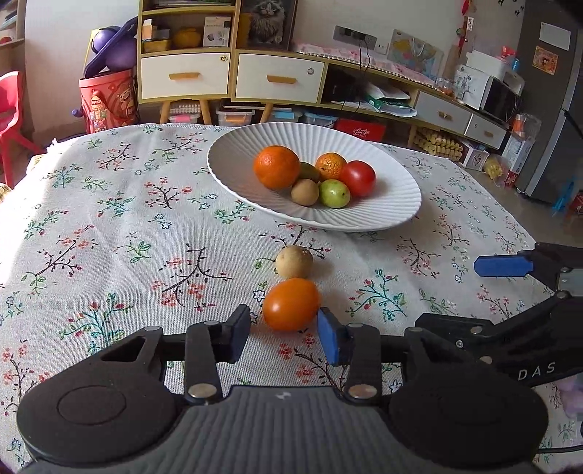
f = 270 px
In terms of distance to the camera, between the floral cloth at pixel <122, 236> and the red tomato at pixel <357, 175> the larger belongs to the red tomato.
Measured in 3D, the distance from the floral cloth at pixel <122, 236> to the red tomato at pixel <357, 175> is 21.1 centimeters.
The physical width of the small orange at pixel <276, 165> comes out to 3.9 centimeters.
